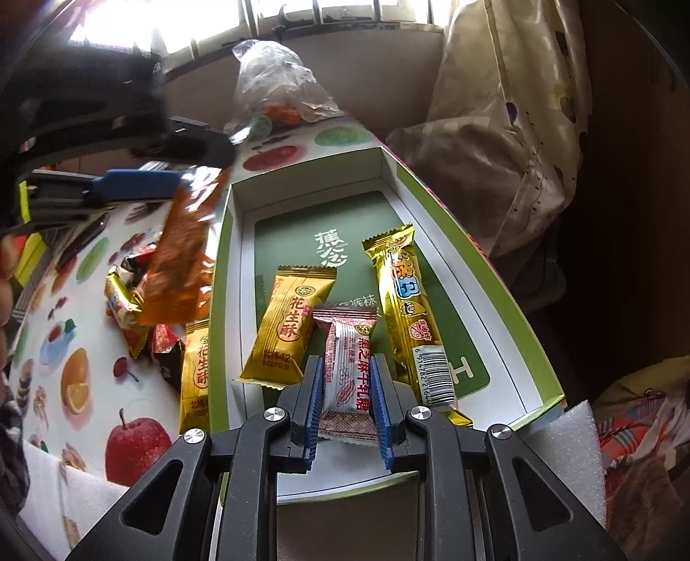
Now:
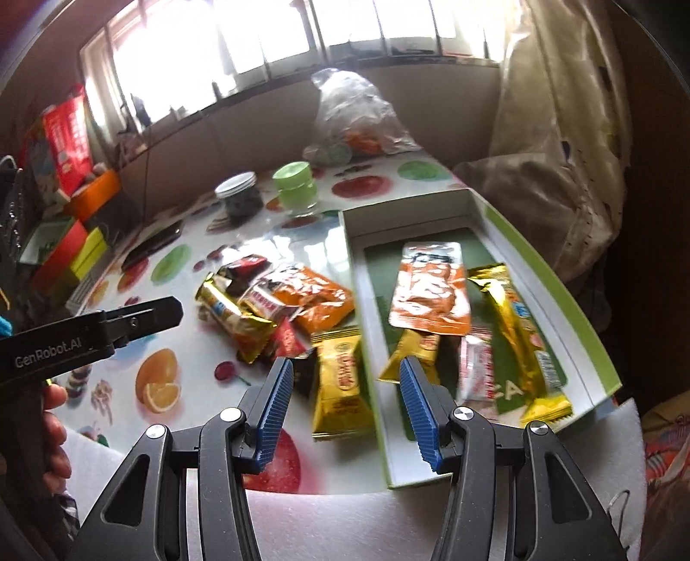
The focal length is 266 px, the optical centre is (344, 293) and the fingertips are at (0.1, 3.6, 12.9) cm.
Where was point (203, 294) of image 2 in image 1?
[107, 289]
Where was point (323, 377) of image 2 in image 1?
[183, 373]
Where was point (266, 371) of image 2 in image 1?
[149, 365]
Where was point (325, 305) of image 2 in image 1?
[203, 290]
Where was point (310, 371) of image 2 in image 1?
[178, 367]
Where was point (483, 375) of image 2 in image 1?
[353, 378]
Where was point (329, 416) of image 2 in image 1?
[189, 417]
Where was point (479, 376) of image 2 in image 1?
[346, 380]
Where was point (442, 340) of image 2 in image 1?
[312, 329]
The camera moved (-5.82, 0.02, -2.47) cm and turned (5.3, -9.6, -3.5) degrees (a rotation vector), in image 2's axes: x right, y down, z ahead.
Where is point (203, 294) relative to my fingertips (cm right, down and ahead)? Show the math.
Same point in image 1: (107, 289)
Lens distortion: too large to triangulate
Depth by eye ≈ 24.7 cm
Right of the camera ≈ -14.5 cm
Down from the camera ≈ 0.1 cm
Offset = (right, down, depth) − fingertips = (-14.5, 0.1, 24.7) − (0.1, 3.6, 12.9) = (-14.6, -3.5, 11.8) cm
Between the fingers? no
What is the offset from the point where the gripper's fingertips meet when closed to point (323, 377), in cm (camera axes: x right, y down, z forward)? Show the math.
Same point in image 1: (183, 373)
Lens distortion: too large to triangulate
Depth by eye ≈ 15.9 cm
Right of the camera ≈ -1.3 cm
Down from the camera ≈ 5.2 cm
Offset = (right, down, depth) − fingertips = (-1.3, 5.2, 15.9) − (0.1, 3.6, 12.9) = (-1.4, 1.6, 3.0) cm
Between the fingers? no
